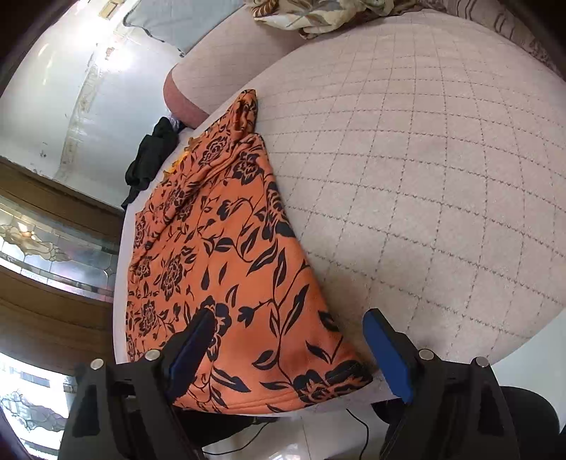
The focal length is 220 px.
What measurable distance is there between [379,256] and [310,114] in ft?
0.694

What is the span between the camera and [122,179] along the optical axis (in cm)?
99.8

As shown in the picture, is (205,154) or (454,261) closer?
(454,261)

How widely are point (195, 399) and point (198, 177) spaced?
33.2cm

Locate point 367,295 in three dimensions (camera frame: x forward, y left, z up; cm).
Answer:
(14.6, -5.8, -3.3)

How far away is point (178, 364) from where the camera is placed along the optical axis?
0.218 feet

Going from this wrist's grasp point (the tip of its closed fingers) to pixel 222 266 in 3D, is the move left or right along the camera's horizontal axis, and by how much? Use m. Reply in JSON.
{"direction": "left", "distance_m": 0.072}

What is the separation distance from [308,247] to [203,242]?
158mm

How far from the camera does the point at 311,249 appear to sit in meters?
0.187

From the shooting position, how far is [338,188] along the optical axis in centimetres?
18.9

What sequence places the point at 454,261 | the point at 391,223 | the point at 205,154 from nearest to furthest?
the point at 454,261 < the point at 391,223 < the point at 205,154

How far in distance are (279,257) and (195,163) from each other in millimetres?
303

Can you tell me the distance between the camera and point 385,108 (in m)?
0.180

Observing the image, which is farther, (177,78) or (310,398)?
(177,78)

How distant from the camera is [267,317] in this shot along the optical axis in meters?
0.176

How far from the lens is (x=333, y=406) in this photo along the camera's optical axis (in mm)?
133

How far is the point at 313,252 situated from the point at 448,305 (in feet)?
0.383

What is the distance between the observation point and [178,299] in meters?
0.280

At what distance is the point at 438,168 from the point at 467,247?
67 mm

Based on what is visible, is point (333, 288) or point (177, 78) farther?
point (177, 78)

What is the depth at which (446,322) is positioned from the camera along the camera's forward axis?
0.347 feet

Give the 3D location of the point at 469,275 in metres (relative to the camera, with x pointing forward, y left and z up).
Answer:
(0.104, -0.120, -0.017)

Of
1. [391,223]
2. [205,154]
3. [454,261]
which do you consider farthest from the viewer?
[205,154]

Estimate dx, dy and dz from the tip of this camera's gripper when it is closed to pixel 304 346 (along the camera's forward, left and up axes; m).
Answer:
(0.016, -0.012, -0.034)

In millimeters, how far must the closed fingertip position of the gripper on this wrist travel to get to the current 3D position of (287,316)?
38

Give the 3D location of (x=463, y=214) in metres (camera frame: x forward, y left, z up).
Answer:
(0.115, -0.126, 0.024)

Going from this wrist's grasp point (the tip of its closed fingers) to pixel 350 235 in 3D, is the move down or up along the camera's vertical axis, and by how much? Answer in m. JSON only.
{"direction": "up", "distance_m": 0.047}
